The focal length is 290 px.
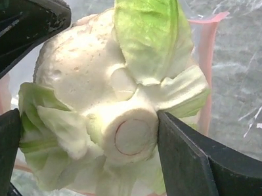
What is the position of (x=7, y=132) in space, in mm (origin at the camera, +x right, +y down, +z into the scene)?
(-55, 16, 123)

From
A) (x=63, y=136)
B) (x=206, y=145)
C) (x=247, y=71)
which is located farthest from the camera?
(x=247, y=71)

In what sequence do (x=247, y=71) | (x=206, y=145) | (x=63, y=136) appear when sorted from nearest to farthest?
(x=206, y=145) → (x=63, y=136) → (x=247, y=71)

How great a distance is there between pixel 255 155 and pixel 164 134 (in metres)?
0.23

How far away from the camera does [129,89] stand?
0.469ft

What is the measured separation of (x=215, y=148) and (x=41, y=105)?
0.268ft

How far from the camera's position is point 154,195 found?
17.6cm

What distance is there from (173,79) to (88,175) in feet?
0.22

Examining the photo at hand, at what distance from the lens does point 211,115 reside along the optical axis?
0.35 meters

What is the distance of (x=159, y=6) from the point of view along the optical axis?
143mm

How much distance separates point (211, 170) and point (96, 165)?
81mm

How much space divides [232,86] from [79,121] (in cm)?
26.3

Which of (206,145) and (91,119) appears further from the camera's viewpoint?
(91,119)

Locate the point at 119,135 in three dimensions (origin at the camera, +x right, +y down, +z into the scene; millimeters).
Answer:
(-6, 18, 137)

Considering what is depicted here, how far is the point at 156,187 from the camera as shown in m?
0.17

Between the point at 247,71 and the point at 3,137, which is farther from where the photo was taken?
the point at 247,71

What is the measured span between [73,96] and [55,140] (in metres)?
0.02

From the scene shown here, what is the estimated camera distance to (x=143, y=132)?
0.468ft

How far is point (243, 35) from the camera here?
14.58 inches

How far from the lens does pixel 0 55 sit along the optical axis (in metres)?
0.14

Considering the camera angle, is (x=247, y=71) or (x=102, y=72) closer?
(x=102, y=72)

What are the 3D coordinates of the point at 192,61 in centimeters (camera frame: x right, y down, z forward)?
(3.2, -1.9, 15.6)

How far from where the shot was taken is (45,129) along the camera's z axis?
5.45 inches
